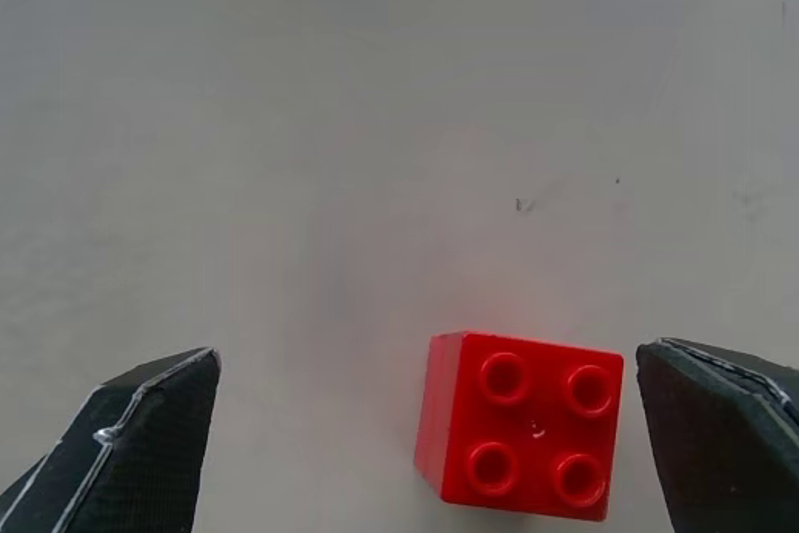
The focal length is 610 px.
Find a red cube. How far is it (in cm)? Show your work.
Location: (519, 422)
Edge pixels: (507, 511), (528, 341)
Size in the image = sqrt((528 - 507)**2 + (511 - 341)**2) = 171 px
True size ~ 3.0 cm
Depth = focal length * true size / size in the image = 610 * 3.0 / 171 = 10.7 cm
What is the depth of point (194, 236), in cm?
13.2
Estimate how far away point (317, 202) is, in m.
0.134
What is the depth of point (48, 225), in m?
0.131
